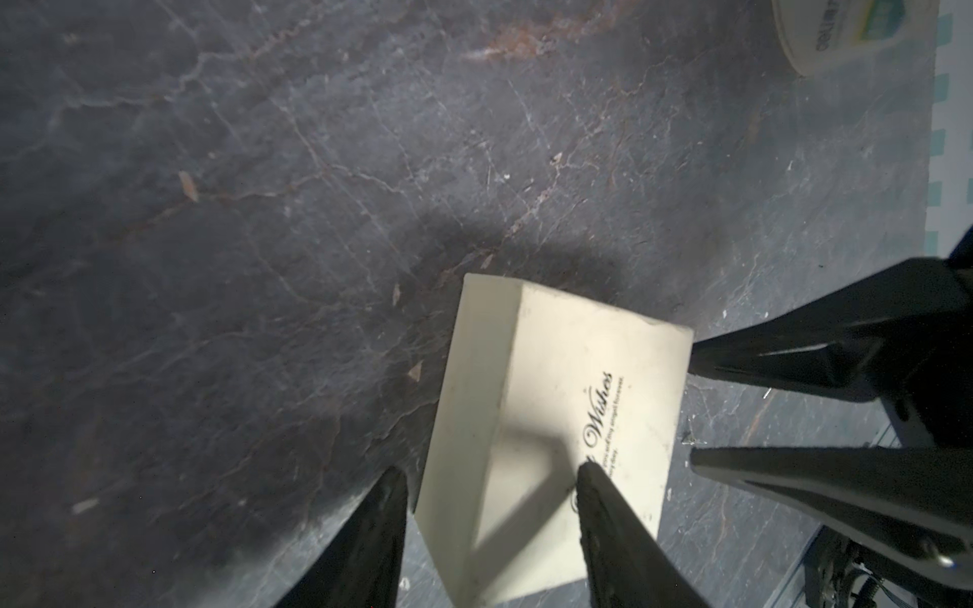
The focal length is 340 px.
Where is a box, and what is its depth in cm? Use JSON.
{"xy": [565, 372], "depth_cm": 9.4}
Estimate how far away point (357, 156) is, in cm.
9.6
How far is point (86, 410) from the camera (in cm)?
7.4
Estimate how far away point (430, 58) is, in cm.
10.4
